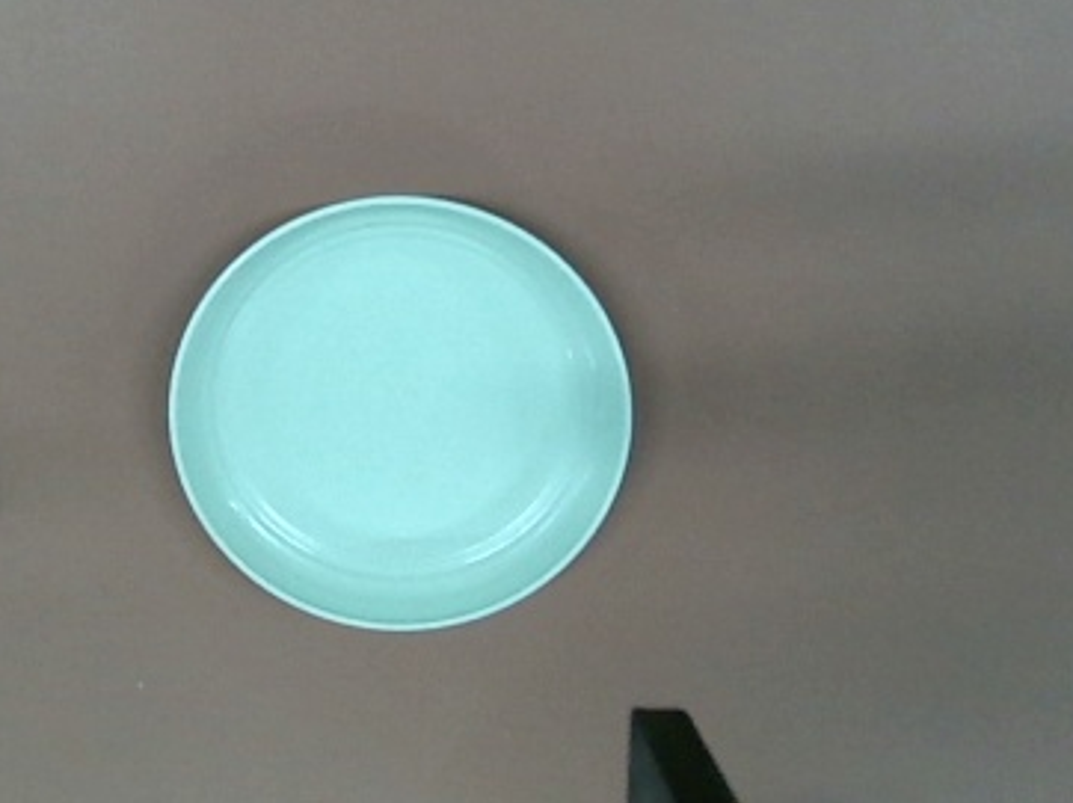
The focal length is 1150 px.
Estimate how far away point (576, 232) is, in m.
0.493
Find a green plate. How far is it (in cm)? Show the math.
Pixel: (401, 407)
Edges: (170, 413), (629, 413)
Size in pixels = 629 - 170 = 459 px
Actual size ~ 19.8 cm
Depth = focal length * actual size / size in pixels = 1150 * 19.8 / 459 = 49.6 cm
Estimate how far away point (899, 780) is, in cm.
56.0
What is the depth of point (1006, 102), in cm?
47.3
